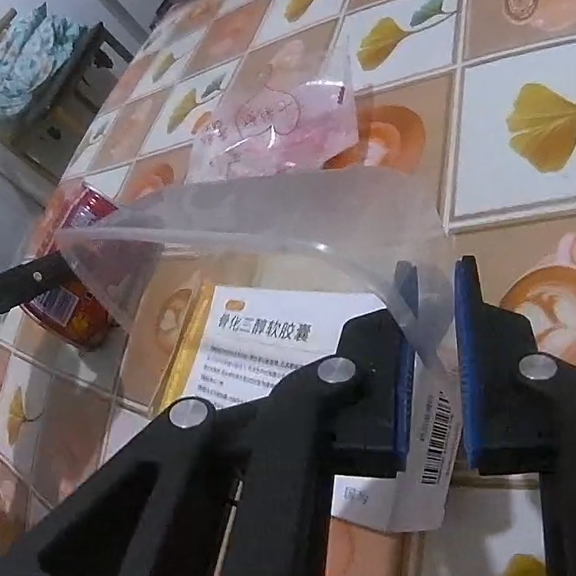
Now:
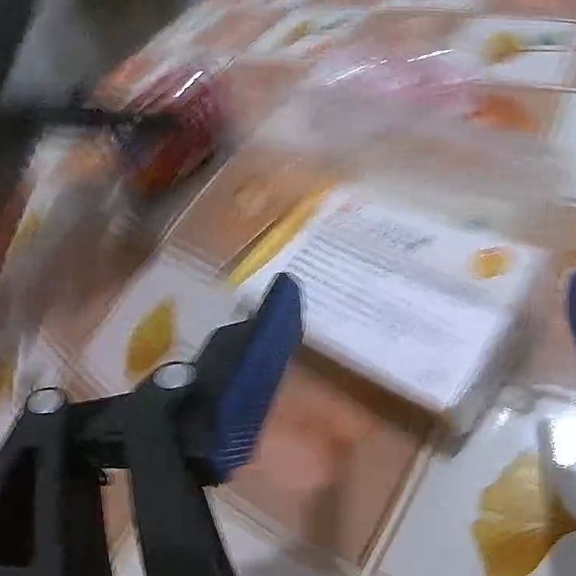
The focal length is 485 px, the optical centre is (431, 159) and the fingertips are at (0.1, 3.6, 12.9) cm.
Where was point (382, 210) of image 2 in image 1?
[267, 302]
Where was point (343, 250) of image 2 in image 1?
[238, 357]
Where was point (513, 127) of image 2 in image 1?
[405, 141]
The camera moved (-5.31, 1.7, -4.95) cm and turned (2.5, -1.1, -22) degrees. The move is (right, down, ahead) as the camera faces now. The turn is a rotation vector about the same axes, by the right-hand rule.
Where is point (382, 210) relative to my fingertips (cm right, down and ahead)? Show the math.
In image 1: (267, 302)
Lens distortion: too large to triangulate
Depth ≈ 20.4 cm
Right of the camera = (x − centre x) × depth ÷ focal length = (382 − 431) × 20.4 ÷ 485 = -2.1 cm
Down from the camera = (y − centre y) × depth ÷ focal length = (210 − 159) × 20.4 ÷ 485 = 2.1 cm
From the fingertips = (right, down, depth) − fingertips = (-2.1, 2.1, 20.4) − (0.1, 3.6, 12.9) = (-2.2, -1.5, 7.5) cm
Between the fingers? no
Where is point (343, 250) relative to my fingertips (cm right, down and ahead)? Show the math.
In image 1: (238, 357)
Lens distortion: too large to triangulate
Depth ≈ 19.3 cm
Right of the camera = (x − centre x) × depth ÷ focal length = (343 − 431) × 19.3 ÷ 485 = -3.5 cm
Down from the camera = (y − centre y) × depth ÷ focal length = (250 − 159) × 19.3 ÷ 485 = 3.6 cm
From the fingertips = (right, down, depth) − fingertips = (-3.5, 3.6, 19.3) − (0.1, 3.6, 12.9) = (-3.6, 0.0, 6.4) cm
Between the fingers? no
